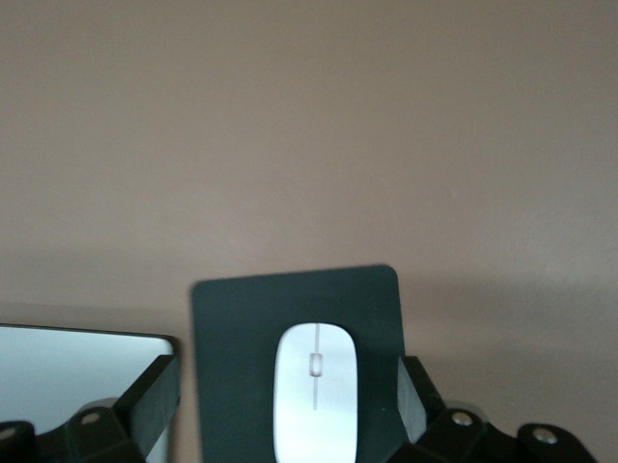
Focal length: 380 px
In the depth comparison of the mouse at pixel (317, 386) and the surface at (250, 171), the closer one is the mouse at pixel (317, 386).
The camera depth at the surface at (467, 244) is 27.8 centimetres.
Seen from the camera, the surface at (165, 143) lies at a depth of 30.7 centimetres.
The surface at (241, 146) lies at roughly 30.1 centimetres from the camera.
A straight line from the surface at (241, 146) to the mouse at pixel (317, 386) would be 19.1 centimetres long.
From the viewpoint of this photo, the surface at (538, 246) is 27.3 centimetres away.
